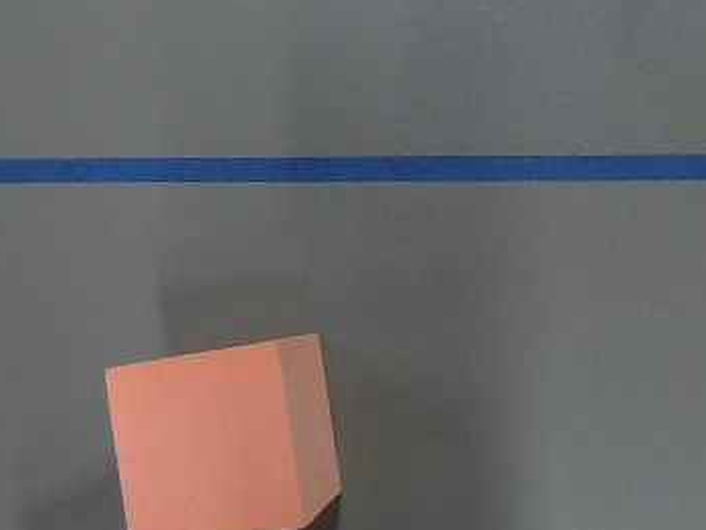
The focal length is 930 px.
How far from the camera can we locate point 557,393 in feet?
1.17

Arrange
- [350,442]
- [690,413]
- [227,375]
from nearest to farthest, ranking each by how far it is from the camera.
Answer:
[227,375] → [690,413] → [350,442]

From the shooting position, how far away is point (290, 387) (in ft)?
1.05

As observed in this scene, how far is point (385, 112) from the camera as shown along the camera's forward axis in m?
0.37

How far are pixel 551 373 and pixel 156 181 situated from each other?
0.18 metres

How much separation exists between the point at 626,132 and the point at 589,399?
0.342ft

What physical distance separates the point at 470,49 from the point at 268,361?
14.7cm

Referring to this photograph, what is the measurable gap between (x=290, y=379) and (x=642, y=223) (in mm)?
146

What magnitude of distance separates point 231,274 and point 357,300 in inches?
2.05

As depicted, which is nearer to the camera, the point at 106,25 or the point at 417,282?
the point at 417,282

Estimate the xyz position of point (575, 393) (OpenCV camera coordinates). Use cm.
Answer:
(8.6, 5.0, 35.4)

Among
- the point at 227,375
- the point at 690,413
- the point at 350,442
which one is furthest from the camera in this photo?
the point at 350,442

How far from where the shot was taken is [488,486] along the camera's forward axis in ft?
1.18

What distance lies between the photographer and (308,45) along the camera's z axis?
14.82 inches

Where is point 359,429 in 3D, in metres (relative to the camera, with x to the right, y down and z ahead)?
(0.003, 0.065, 0.370)

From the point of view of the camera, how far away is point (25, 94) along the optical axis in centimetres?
39.8

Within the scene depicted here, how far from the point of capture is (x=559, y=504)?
1.163 ft

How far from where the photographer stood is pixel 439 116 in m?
0.37

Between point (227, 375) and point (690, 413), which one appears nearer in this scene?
point (227, 375)

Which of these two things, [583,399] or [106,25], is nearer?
[583,399]

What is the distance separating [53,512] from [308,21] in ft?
0.73

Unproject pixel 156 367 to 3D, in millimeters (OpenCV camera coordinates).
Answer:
(-65, 34, 323)

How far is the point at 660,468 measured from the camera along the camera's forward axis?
0.35m
